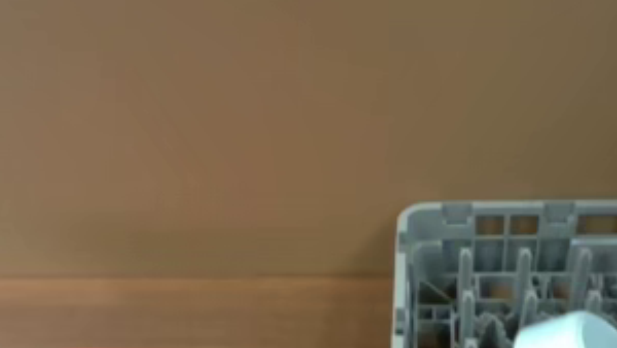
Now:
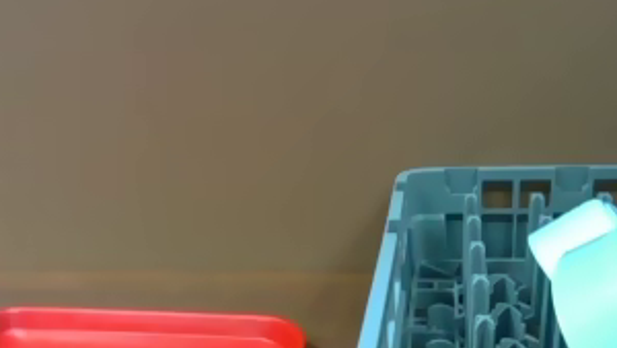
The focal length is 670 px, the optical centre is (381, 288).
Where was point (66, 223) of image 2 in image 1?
[92, 244]
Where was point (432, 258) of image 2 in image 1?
[430, 274]
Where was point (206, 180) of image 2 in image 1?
[219, 212]
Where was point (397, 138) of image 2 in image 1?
[397, 181]
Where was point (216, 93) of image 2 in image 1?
[221, 146]
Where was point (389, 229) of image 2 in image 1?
[397, 328]
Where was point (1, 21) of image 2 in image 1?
out of view
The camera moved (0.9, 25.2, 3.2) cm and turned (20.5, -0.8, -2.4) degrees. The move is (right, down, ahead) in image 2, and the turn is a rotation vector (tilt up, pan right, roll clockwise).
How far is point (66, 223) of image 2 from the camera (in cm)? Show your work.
Match in image 1: (92, 244)
Lens distortion: small
With the camera's turn undone = (92, 244) rotated by (-20.5, 0.8, 2.4) degrees = (89, 476)
Parallax in y = 476 - 223 = 253 px
Pixels from centre = 476 - 288 = 188 px
Depth = (focal length * move down - pixels from centre * move ahead) / parallax = (670 * 25.2 - 188 * 3.2) / 253 = (16884 - 601.6) / 253 = 16282.4 / 253 = 64.4 cm
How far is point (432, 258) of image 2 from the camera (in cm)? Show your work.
Match in image 1: (430, 274)
Lens distortion: small
With the camera's turn undone = (430, 274) rotated by (-20.5, 0.8, 2.4) degrees = (438, 525)
Parallax in y = 525 - 258 = 267 px
Pixels from centre = 525 - 288 = 237 px
Depth = (focal length * move down - pixels from centre * move ahead) / parallax = (670 * 25.2 - 237 * 3.2) / 267 = (16884 - 758.4) / 267 = 16125.6 / 267 = 60.4 cm
